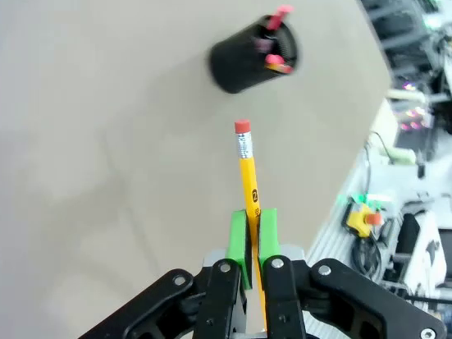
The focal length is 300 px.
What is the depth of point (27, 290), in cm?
22.3
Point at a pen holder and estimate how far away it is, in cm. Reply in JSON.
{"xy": [253, 53], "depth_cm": 34.5}
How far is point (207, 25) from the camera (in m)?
0.409
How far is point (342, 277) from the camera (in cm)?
9.5
